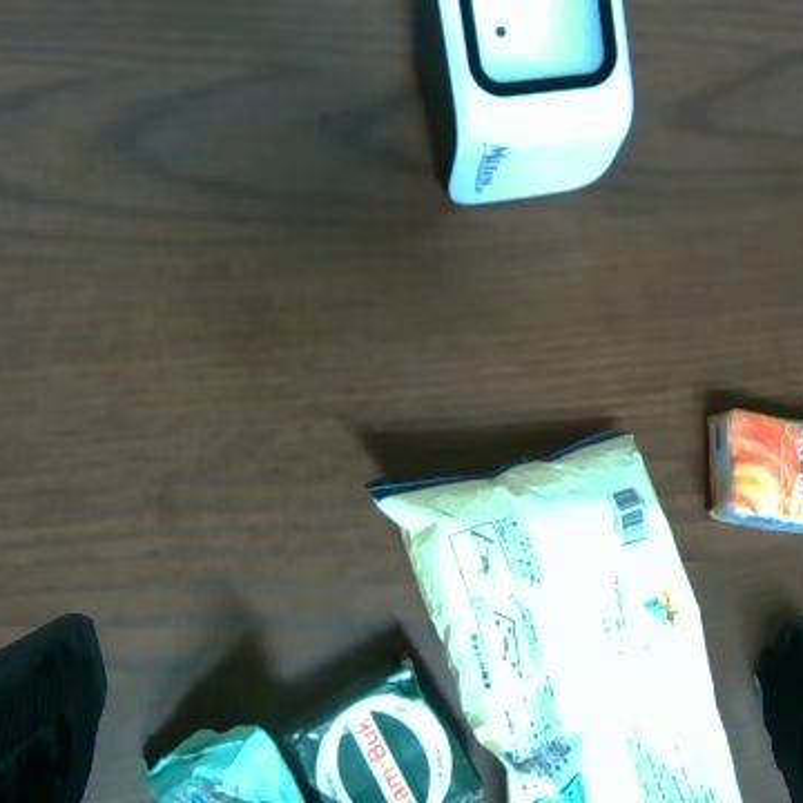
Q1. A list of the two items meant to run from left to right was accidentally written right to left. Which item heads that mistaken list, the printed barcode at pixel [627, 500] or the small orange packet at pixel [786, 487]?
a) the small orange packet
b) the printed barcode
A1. a

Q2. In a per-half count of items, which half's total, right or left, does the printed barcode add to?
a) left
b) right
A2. b

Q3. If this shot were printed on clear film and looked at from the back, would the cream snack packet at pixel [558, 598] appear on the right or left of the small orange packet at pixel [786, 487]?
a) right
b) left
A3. a

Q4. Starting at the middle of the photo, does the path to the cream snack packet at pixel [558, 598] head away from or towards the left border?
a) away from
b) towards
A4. a

